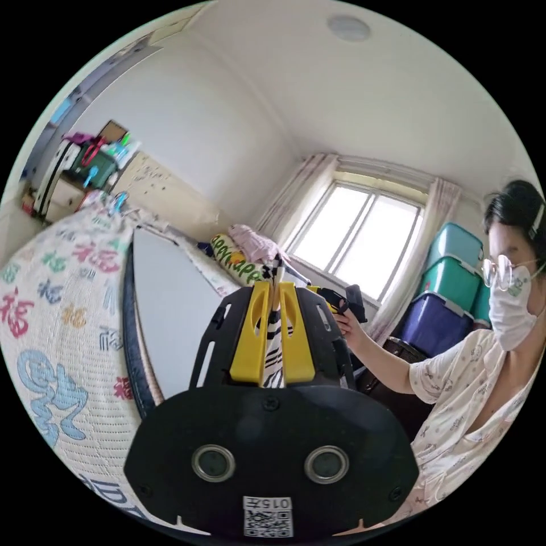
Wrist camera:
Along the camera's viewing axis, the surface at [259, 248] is 6.6 feet out.
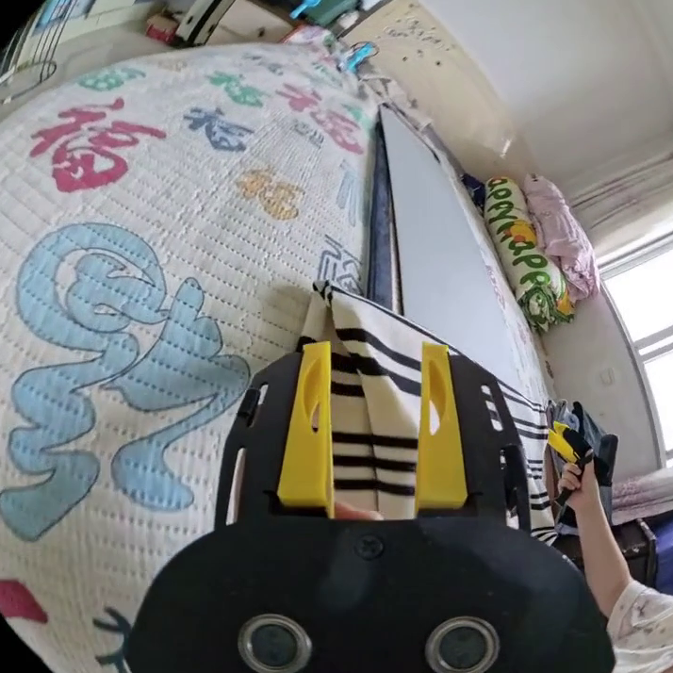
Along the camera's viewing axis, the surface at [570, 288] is 4.7 feet out.
